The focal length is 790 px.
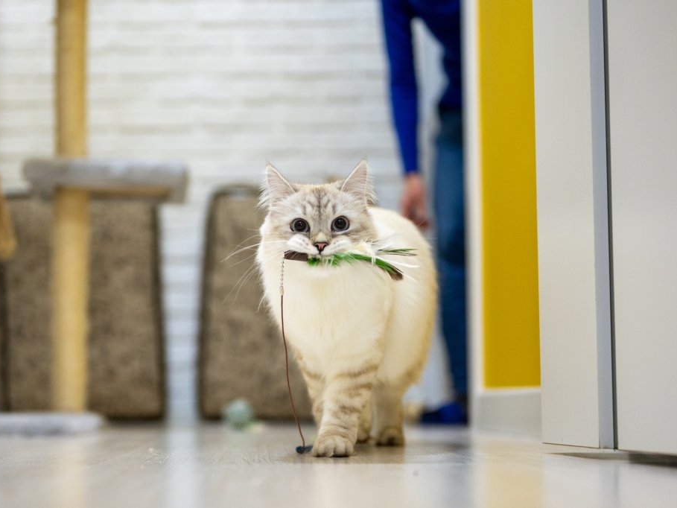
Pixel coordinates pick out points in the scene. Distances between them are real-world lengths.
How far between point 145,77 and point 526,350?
7.11ft

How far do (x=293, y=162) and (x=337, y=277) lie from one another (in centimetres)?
198

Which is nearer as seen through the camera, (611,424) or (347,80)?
(611,424)

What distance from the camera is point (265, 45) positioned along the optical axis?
3.35 metres

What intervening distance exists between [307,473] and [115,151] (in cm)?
255

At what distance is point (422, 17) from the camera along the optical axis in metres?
2.89

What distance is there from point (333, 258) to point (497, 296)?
97cm

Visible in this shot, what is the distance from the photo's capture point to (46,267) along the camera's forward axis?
3.12m

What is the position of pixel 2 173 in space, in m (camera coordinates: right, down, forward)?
(-1.40, -0.33, 3.31)

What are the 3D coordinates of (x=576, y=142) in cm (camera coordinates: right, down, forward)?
(40, -19, 134)

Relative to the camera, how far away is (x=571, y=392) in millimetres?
1337

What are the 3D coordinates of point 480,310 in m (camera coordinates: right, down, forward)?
(0.45, 0.18, 2.52)

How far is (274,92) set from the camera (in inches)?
132

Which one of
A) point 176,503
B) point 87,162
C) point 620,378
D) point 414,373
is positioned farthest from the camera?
point 87,162

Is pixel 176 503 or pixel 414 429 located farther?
pixel 414 429

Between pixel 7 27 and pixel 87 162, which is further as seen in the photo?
pixel 7 27

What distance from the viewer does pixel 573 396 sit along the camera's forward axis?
4.37 ft

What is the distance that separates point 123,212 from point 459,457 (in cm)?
216

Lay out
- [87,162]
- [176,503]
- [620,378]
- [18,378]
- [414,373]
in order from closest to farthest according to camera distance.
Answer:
[176,503]
[620,378]
[414,373]
[87,162]
[18,378]

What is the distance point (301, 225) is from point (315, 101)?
2.01 meters

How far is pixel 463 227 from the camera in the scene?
2.99 meters

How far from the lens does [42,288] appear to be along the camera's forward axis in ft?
10.2

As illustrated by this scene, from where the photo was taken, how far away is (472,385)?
269 cm
